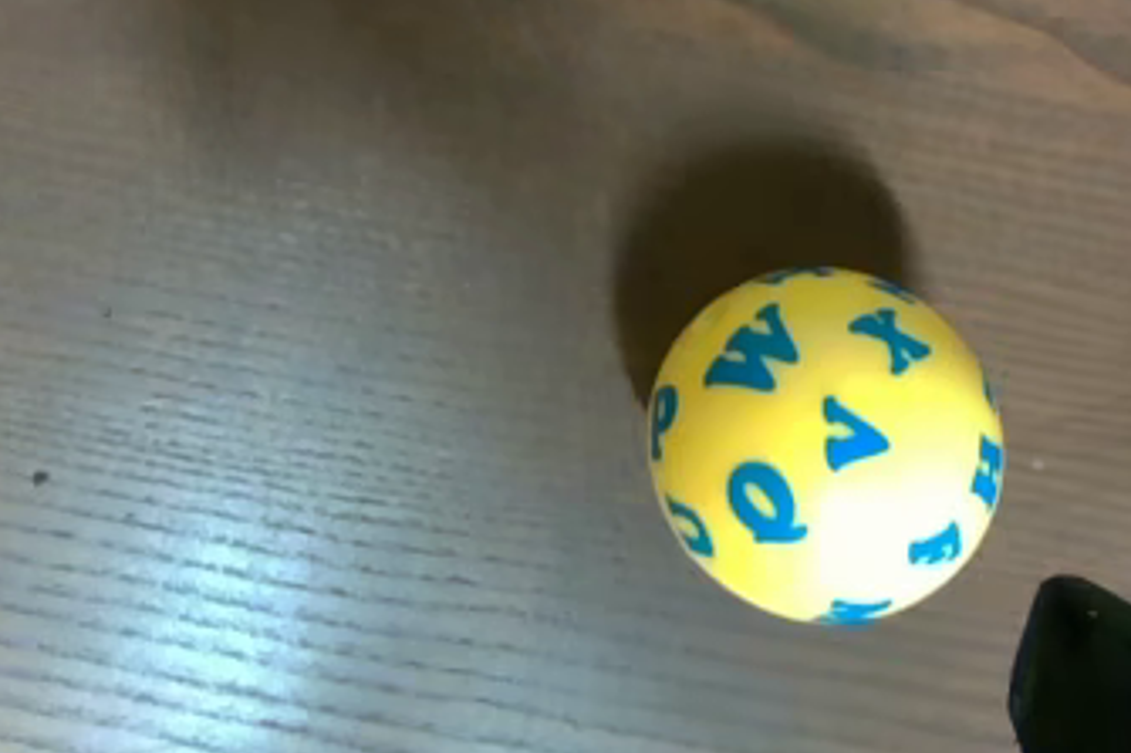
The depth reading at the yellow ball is 0.182 m.
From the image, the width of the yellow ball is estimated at 0.060 m.
